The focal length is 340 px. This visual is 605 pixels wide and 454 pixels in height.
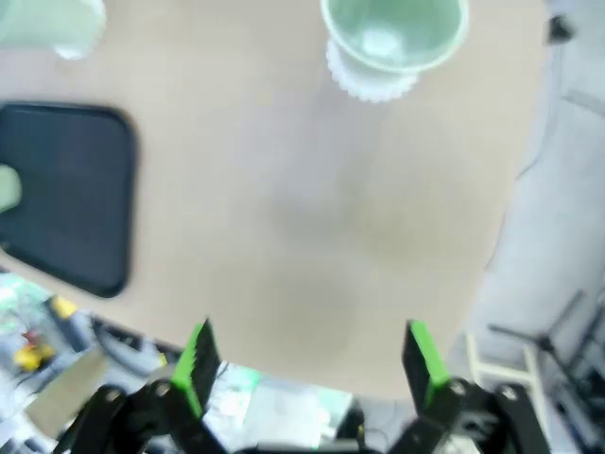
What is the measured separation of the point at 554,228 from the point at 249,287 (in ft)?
4.458

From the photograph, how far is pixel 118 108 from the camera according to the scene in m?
0.352

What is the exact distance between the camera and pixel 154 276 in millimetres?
414

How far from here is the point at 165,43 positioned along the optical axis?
325 mm

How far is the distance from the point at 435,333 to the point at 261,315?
0.711 feet

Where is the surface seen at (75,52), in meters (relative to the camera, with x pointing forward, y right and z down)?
(0.334, -0.307, -0.244)

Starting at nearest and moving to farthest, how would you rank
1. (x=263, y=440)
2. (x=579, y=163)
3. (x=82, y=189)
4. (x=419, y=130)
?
(x=419, y=130) < (x=82, y=189) < (x=263, y=440) < (x=579, y=163)

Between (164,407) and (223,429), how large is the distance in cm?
66.4

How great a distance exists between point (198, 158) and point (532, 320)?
5.184 feet

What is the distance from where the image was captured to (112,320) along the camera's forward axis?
446 millimetres

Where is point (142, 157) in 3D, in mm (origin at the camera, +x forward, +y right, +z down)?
(368, -195, -94)

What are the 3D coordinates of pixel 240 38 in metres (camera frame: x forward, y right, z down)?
(0.318, -0.070, -0.210)

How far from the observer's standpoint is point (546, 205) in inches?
45.61

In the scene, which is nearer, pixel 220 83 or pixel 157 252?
pixel 220 83

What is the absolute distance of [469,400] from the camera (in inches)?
3.59

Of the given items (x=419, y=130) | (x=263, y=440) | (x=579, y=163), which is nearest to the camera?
(x=419, y=130)

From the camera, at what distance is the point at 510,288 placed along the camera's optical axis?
1.284 m

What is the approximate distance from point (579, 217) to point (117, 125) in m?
1.609

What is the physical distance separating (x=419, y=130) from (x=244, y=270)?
0.814ft

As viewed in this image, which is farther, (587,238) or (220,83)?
(587,238)

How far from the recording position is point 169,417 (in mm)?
83

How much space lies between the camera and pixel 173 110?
34.8 centimetres

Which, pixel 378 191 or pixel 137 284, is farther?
pixel 137 284
